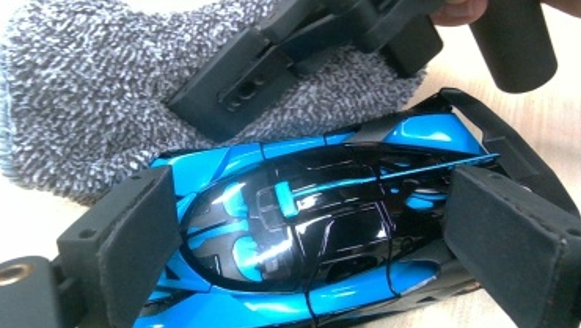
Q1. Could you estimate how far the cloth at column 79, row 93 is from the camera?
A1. 9.8 centimeters

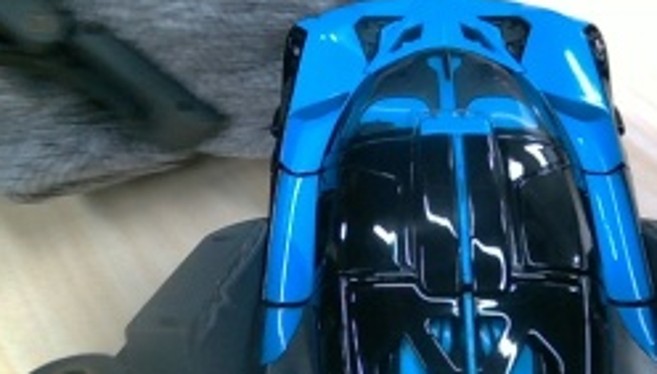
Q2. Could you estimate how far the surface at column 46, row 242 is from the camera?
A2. 19.4 centimeters

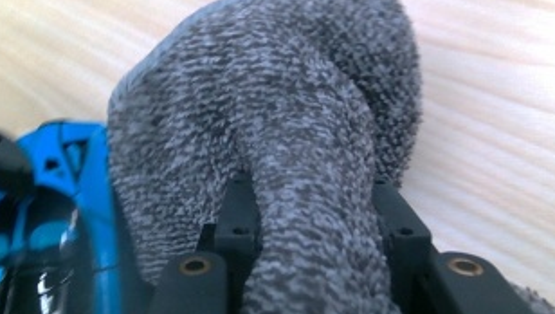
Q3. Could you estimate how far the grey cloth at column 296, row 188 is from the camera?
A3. 7.1 centimeters

